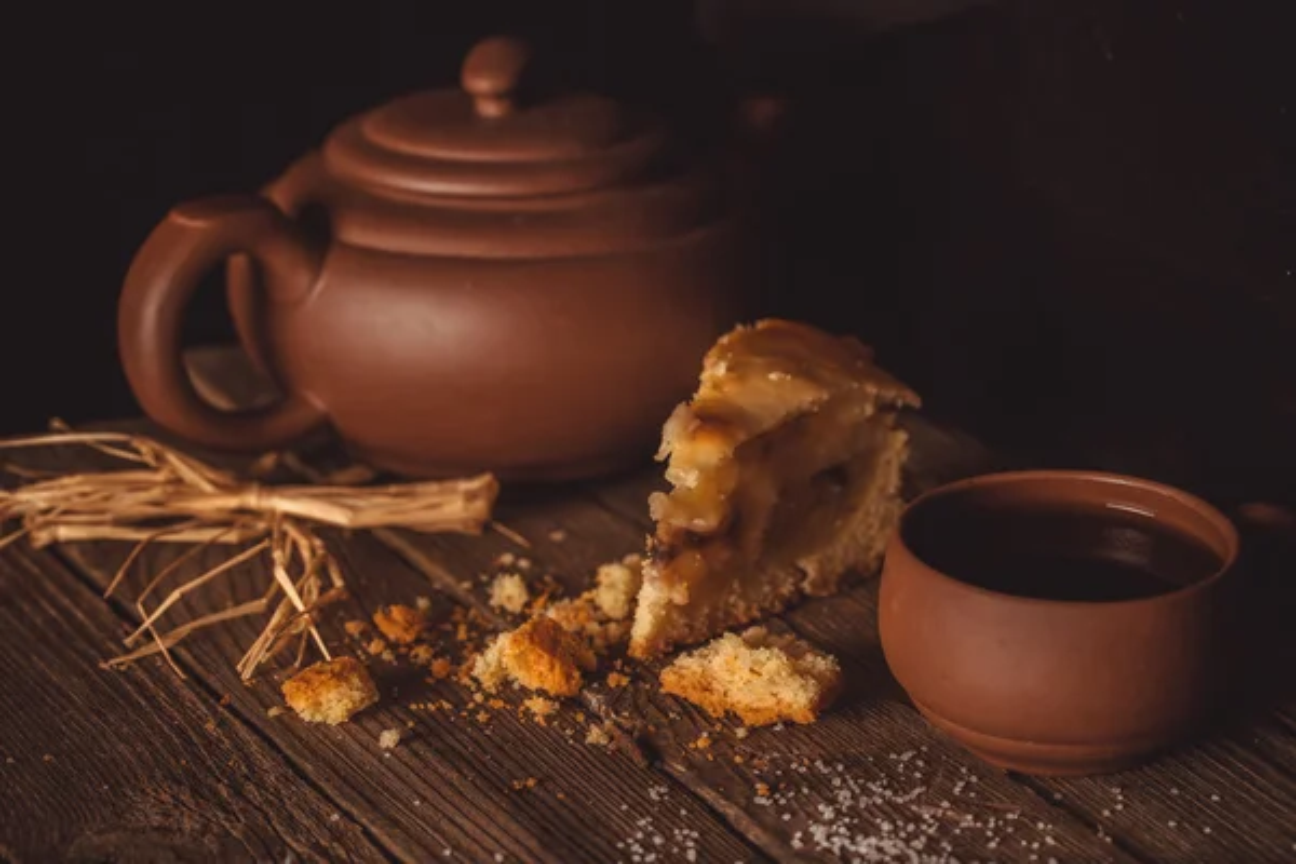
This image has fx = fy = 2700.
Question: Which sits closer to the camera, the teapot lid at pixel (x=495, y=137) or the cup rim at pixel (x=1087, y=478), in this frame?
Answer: the cup rim

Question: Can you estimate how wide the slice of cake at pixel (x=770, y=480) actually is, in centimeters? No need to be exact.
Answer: around 5 cm

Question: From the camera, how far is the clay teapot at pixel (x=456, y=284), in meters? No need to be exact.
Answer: around 0.60 m

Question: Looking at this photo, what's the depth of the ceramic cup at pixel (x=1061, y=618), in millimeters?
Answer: around 490 mm

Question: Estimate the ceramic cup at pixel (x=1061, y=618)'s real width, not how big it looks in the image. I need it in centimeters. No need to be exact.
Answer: around 7 cm

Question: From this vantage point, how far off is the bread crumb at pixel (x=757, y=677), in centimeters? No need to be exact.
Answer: around 54 cm

